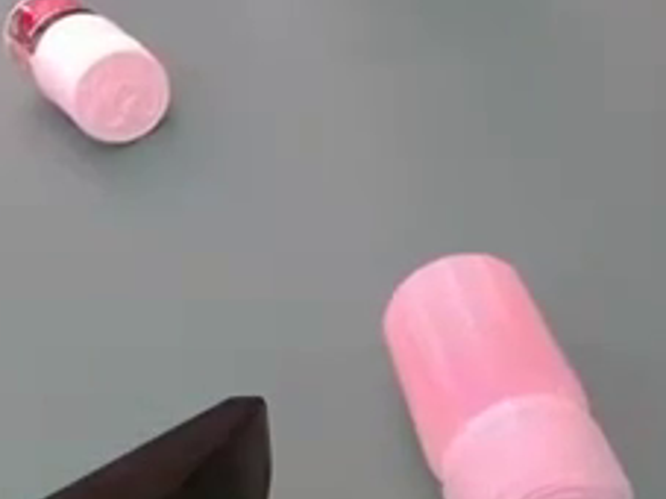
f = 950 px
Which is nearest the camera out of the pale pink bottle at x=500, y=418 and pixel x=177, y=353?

the pale pink bottle at x=500, y=418

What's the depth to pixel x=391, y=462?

20.7 centimetres

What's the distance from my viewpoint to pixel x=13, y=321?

28.0 centimetres

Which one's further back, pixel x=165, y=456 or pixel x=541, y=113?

pixel x=541, y=113

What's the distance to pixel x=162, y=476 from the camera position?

8.4 centimetres

